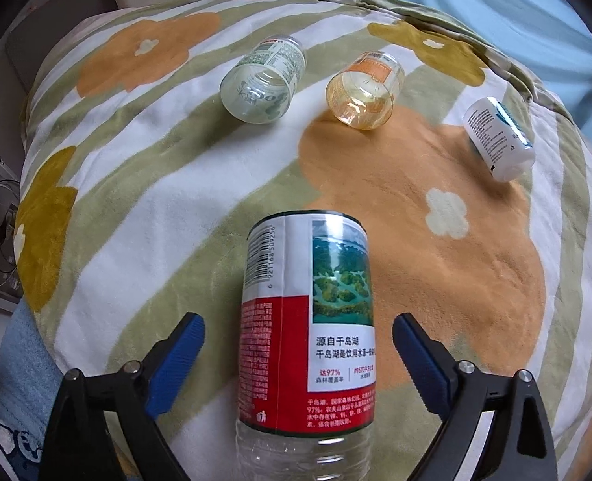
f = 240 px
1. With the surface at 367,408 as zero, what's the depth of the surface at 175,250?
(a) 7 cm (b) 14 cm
a
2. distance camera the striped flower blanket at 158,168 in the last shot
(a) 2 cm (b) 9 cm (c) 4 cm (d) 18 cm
d
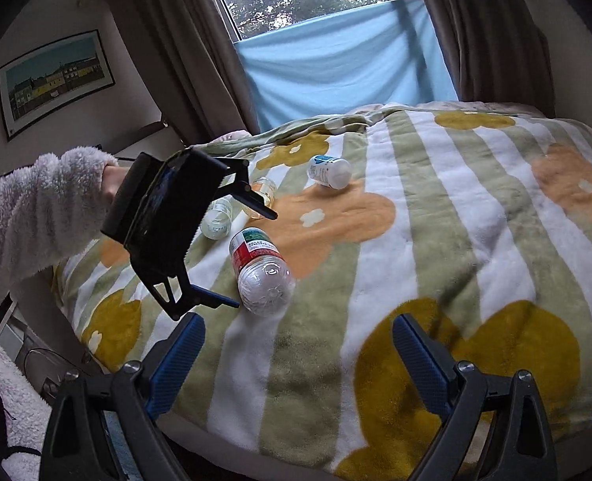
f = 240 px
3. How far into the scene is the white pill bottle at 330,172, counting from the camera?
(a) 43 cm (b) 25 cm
a
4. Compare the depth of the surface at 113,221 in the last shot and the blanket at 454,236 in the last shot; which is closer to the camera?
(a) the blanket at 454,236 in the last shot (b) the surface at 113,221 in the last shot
b
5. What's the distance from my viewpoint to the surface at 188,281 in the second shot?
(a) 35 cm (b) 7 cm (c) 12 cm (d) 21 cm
d
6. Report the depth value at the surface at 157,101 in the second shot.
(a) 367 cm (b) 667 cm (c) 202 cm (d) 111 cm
d
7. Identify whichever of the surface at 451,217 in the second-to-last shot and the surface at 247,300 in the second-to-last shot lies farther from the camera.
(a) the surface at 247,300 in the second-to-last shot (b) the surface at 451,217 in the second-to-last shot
b
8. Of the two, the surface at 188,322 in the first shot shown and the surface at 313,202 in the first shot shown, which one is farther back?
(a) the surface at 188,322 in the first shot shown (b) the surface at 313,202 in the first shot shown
b
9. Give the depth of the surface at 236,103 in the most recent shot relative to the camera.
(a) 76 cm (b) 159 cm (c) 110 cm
c
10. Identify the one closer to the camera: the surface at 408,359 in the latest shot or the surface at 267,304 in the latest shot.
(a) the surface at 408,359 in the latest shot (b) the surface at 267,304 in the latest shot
a
